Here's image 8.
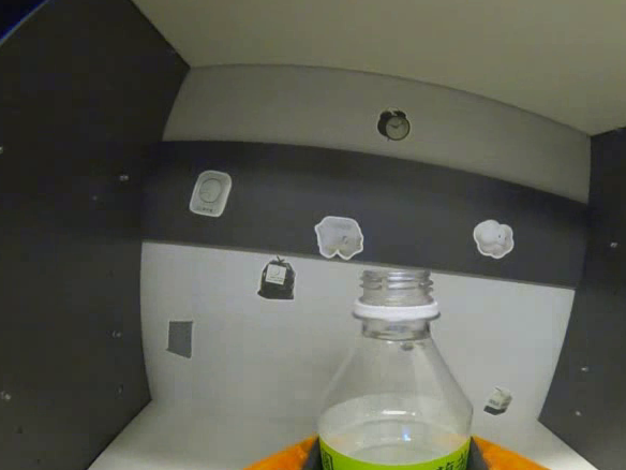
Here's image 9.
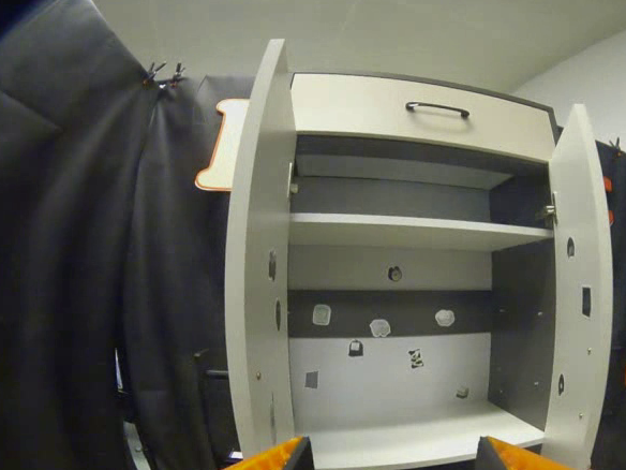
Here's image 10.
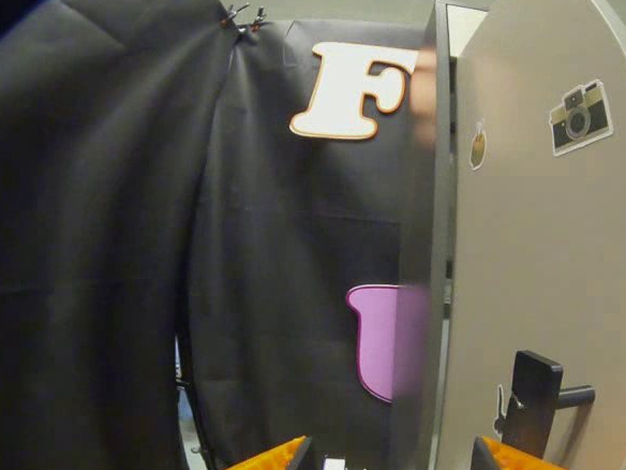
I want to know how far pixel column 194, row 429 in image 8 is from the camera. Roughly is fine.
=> 286 mm
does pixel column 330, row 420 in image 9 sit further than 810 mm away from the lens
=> No
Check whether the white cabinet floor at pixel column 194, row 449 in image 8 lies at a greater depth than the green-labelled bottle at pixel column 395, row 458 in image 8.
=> Yes
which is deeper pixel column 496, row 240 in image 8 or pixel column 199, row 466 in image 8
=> Pixel column 496, row 240 in image 8
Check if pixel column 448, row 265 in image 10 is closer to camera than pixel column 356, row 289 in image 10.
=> Yes
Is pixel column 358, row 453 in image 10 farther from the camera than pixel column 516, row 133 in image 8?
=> Yes
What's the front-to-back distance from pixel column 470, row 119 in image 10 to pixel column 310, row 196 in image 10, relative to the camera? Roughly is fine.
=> 408 mm
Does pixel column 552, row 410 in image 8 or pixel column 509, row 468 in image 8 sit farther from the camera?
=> Pixel column 552, row 410 in image 8
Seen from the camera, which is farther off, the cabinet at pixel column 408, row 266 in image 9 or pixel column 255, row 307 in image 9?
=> The cabinet at pixel column 408, row 266 in image 9
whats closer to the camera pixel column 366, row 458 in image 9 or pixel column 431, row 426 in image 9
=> Pixel column 366, row 458 in image 9
